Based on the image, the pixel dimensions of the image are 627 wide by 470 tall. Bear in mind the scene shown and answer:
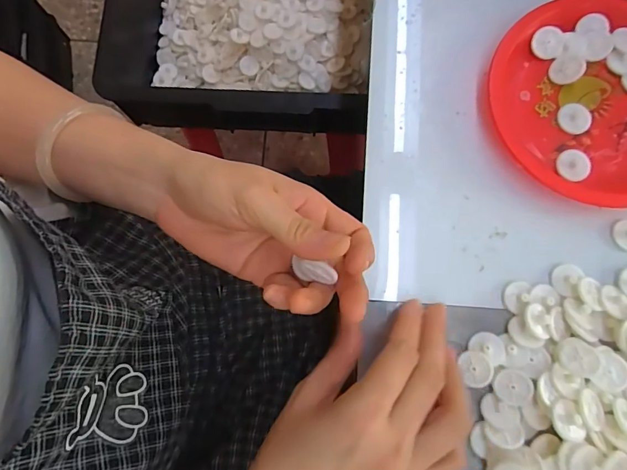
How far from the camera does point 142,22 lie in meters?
0.527

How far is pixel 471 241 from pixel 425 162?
0.064m

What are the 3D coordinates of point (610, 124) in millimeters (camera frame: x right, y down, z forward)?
(209, -78, 295)

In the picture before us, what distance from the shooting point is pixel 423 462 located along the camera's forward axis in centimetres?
21.4

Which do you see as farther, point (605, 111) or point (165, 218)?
point (605, 111)

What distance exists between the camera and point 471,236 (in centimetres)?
28.4

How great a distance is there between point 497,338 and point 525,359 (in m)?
0.020

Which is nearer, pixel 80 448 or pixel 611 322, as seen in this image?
pixel 80 448

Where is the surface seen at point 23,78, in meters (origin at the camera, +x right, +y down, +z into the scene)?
(-0.209, -0.113, 0.302)

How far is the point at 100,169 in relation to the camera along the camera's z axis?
263 mm

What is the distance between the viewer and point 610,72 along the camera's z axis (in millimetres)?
300

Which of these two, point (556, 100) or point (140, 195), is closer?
point (140, 195)

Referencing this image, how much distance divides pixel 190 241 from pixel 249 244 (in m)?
0.035

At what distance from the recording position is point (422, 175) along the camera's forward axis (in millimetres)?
295

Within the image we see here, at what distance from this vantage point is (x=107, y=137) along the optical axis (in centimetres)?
26.3

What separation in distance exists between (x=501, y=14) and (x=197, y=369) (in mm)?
376

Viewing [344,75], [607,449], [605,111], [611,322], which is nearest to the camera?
[607,449]

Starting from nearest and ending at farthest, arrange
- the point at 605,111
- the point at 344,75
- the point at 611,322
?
1. the point at 611,322
2. the point at 605,111
3. the point at 344,75

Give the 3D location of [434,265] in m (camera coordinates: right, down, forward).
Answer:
(0.082, 0.020, 0.284)

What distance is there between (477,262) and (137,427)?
24.5 centimetres

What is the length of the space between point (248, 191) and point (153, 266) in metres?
0.132

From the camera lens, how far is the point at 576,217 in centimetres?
28.5

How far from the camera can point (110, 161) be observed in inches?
10.12
